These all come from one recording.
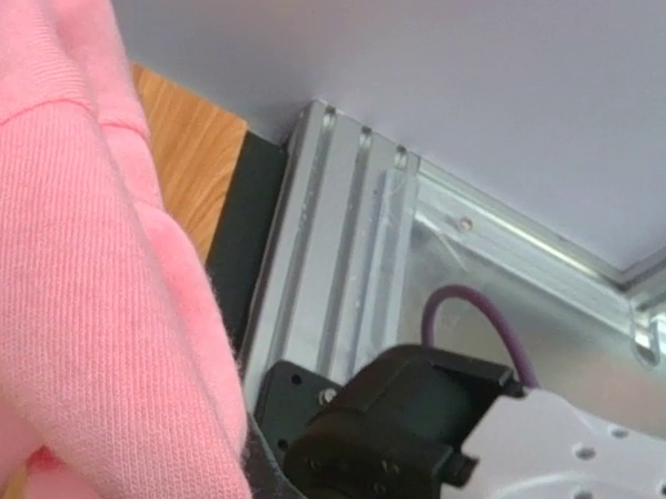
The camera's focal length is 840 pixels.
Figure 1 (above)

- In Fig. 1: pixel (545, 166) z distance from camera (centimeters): 62
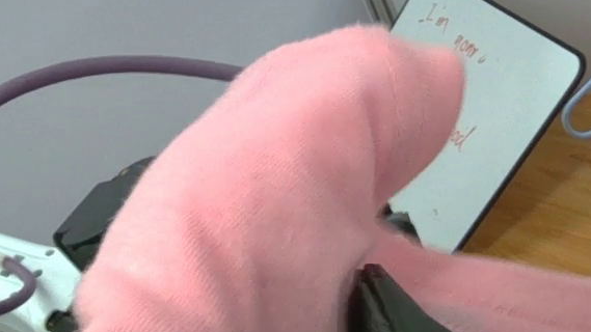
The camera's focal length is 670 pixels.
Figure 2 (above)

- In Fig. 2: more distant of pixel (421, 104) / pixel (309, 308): pixel (421, 104)
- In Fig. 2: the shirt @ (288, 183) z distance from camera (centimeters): 12
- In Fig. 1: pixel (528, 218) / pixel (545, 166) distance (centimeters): 5
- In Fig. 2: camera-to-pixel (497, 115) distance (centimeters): 79
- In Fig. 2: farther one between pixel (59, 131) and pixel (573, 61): pixel (59, 131)
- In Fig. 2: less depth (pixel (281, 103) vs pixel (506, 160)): pixel (281, 103)
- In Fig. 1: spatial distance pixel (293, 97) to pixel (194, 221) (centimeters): 15
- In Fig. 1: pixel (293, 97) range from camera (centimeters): 60
